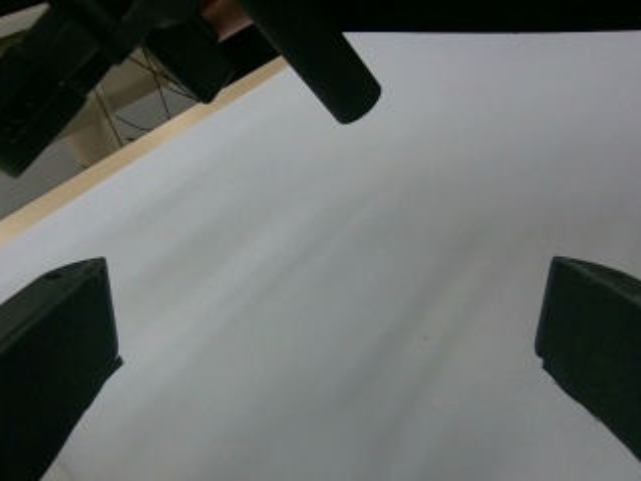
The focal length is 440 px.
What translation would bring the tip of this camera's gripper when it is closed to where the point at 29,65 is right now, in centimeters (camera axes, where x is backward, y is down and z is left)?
(-0.1, -5.6, 8.3)

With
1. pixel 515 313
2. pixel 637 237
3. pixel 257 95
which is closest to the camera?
pixel 515 313

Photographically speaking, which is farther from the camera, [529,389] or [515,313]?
[515,313]

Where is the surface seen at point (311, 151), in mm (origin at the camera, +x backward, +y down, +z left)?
(-413, -84, 9)

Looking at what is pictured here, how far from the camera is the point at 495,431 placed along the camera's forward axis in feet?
0.629

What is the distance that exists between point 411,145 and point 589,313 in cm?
33.2

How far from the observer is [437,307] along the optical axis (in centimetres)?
24.9

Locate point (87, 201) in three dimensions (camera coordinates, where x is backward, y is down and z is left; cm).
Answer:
(-40.5, -3.8, 22.6)

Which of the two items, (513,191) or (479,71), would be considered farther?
(479,71)

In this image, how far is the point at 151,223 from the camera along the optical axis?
14.04 inches

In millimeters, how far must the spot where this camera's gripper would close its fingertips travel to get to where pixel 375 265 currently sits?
171

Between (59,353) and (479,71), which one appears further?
(479,71)

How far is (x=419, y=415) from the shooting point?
20.1 cm

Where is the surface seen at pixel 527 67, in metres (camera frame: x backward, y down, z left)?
(-0.492, -0.191, -0.227)

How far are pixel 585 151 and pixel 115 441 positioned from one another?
1.241 feet

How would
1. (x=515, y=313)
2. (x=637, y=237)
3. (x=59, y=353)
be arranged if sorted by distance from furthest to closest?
(x=637, y=237) > (x=515, y=313) > (x=59, y=353)

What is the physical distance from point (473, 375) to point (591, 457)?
2.09 inches

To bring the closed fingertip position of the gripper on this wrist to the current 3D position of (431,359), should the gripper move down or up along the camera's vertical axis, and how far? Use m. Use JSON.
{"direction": "down", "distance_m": 0.053}

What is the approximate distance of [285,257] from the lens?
11.81 inches

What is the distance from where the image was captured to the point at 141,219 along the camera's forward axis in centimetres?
36.5

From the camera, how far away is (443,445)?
0.190m

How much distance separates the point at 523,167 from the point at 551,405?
203 millimetres

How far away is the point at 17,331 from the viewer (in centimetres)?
6.0

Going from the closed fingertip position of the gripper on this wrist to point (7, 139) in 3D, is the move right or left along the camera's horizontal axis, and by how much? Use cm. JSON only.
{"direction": "left", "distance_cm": 9.4}

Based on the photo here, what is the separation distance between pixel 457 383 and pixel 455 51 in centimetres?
48.7

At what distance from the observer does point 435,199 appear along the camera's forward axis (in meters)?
0.328

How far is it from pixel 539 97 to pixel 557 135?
3.18 inches
